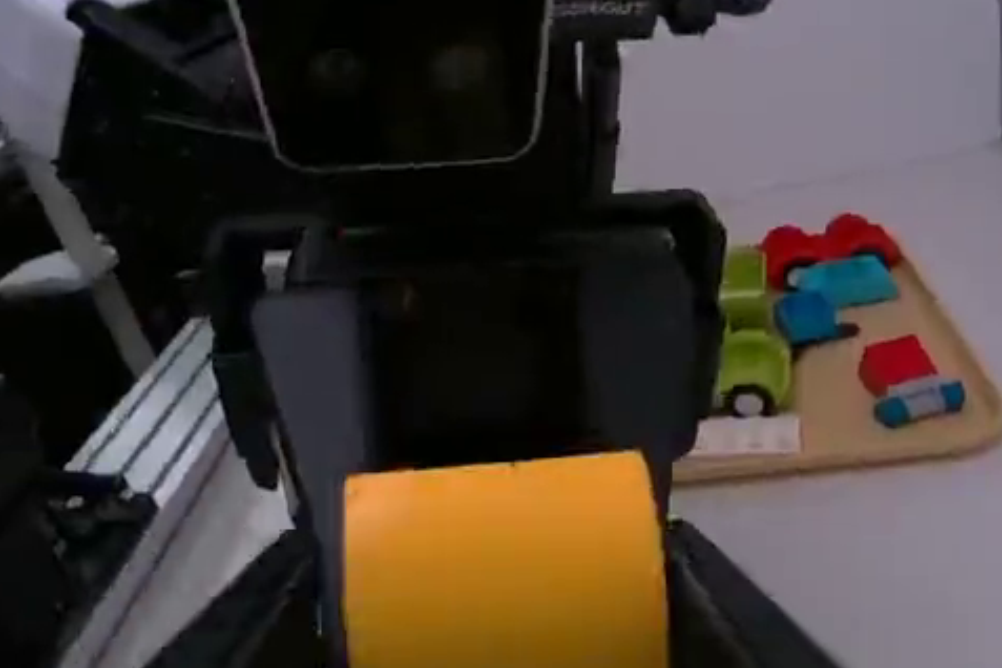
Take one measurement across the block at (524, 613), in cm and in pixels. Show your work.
Real size ≈ 3.1 cm
Edge pixels: (341, 625), (666, 605)
Size in the image = sqrt((666 - 341)^2 + (625 - 605)^2) = 326 px
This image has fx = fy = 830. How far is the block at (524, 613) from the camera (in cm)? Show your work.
Depth = focal length * real size / size in the image = 830 * 3.1 / 326 = 7.9 cm
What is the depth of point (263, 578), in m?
0.077
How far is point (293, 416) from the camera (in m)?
0.121
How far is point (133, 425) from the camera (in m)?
0.661
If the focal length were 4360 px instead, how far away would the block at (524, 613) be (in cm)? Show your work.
Depth = focal length * real size / size in the image = 4360 * 3.1 / 326 = 41.5 cm
